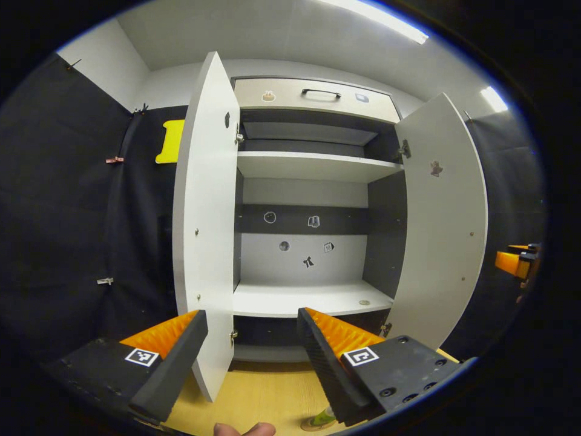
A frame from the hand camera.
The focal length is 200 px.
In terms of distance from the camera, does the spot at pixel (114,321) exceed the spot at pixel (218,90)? Yep.
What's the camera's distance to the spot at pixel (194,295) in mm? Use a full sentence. Relative to the camera, the spot at pixel (194,295) sits at a depth of 202 millimetres.
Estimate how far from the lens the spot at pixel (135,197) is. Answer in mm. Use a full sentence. In this image, the depth of the spot at pixel (135,197) is roughly 770 millimetres.
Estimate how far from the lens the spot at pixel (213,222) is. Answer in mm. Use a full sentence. The depth of the spot at pixel (213,222) is 286 millimetres.
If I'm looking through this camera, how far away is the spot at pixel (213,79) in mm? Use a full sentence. Looking through the camera, the spot at pixel (213,79) is about 224 millimetres away.
